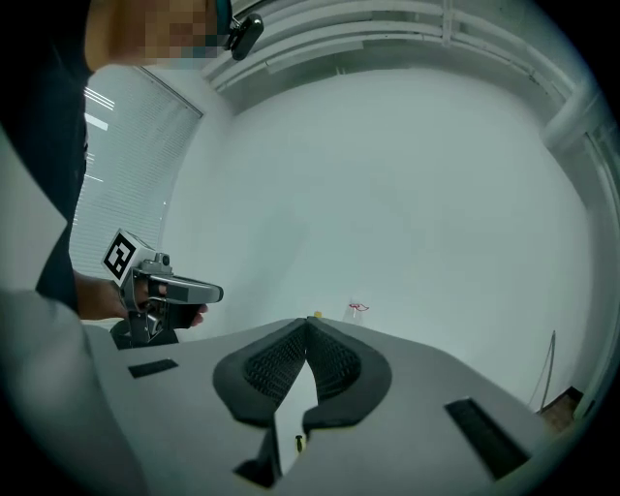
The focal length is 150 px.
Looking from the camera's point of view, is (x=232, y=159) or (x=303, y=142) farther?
(x=232, y=159)

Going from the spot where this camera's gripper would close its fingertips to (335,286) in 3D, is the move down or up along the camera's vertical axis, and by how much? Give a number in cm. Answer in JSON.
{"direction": "down", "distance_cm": 12.2}

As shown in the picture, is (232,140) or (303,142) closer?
(303,142)

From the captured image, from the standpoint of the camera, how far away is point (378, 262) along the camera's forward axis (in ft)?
1.813

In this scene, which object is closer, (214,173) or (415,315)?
(415,315)

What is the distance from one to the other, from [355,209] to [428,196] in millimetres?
334

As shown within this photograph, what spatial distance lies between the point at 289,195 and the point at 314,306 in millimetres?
560

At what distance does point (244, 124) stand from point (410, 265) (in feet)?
5.307

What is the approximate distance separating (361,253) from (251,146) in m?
1.057

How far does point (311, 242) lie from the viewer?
0.660m

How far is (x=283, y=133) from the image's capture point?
0.839m

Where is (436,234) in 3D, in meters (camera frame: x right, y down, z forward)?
(0.510, -0.039, 0.484)

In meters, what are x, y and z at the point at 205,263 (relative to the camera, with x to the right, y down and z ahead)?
(-0.728, 0.136, 0.891)

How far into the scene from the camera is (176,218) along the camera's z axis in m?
0.809

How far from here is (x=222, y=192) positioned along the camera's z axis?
944 mm

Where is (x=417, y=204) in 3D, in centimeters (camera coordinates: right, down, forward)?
(44.9, -16.7, 52.5)

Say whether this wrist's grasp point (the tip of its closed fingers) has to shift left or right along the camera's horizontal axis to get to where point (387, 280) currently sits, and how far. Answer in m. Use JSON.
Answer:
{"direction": "right", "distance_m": 0.309}

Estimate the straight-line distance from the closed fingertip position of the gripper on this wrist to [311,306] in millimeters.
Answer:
554

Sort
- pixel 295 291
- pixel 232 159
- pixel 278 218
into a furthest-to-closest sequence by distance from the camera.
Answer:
pixel 232 159 > pixel 278 218 > pixel 295 291

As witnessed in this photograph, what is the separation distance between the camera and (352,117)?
2.255 feet

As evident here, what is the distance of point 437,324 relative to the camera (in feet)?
1.413

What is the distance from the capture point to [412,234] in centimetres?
52.0

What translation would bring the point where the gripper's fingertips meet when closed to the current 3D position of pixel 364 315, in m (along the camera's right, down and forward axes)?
(0.222, 0.227, 0.420)

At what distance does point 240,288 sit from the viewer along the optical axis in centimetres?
75.3

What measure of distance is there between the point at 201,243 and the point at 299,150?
0.941m

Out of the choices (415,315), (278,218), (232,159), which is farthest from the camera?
(232,159)

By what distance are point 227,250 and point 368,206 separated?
0.823 meters
